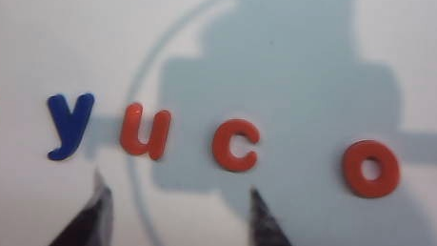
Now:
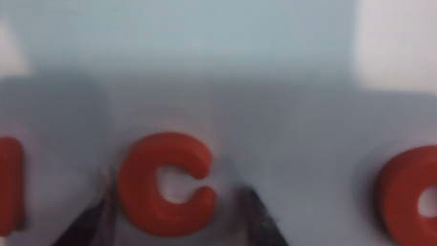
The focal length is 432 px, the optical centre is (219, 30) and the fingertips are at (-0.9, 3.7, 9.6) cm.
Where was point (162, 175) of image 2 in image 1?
[234, 140]
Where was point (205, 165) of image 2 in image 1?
[256, 138]
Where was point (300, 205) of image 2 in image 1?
[301, 167]
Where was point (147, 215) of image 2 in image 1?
[224, 158]
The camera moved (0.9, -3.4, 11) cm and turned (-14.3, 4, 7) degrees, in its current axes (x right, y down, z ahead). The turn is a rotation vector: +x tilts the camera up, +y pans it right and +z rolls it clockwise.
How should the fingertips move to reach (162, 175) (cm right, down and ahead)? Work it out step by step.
Same point in image 1: (234, 140)
Lens distortion: small
Without the rotation = (234, 140) rotated by (14.3, -4, -7) degrees = (210, 29)
Disparity in y = 29 - 175 = -146 px
Pixels from centre = 29 - 30 = -1 px
Depth = (focal length * move down - pixels from centre * move ahead) / disparity = (432 * (-3.4) - (-1) * 11) / (-146) = (-1468.8 - (-11)) / (-146) = -1457.8 / (-146) = 10.0 cm
Right of the camera = (x - centre x) * depth / focal length = (162 - 219) * 10.0 / 432 = -1.3 cm
Down from the camera = (y - centre y) * depth / focal length = (175 - 30) * 10.0 / 432 = 3.4 cm
From the fingertips = (right, down, depth) - fingertips = (-1.3, 3.4, 10.0) - (-0.9, 3.7, 9.6) = (-0.4, -0.3, 0.4) cm
If I closed now, would that point be between the fingertips? maybe
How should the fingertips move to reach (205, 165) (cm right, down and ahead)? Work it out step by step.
Same point in image 1: (256, 138)
Lens distortion: small
Without the rotation = (256, 138) rotated by (14.3, -4, -7) degrees = (231, 25)
Disparity in y = 25 - 165 = -140 px
Pixels from centre = 25 - 30 = -5 px
Depth = (focal length * move down - pixels from centre * move ahead) / disparity = (432 * (-3.4) - (-5) * 11) / (-140) = (-1468.8 - (-55)) / (-140) = -1413.8 / (-140) = 10.1 cm
Right of the camera = (x - centre x) * depth / focal length = (205 - 219) * 10.1 / 432 = -0.3 cm
Down from the camera = (y - centre y) * depth / focal length = (165 - 30) * 10.1 / 432 = 3.2 cm
From the fingertips = (right, down, depth) - fingertips = (-0.3, 3.2, 10.1) - (-0.9, 3.7, 9.6) = (0.6, -0.5, 0.5) cm
If I closed now, would that point be between the fingertips? maybe
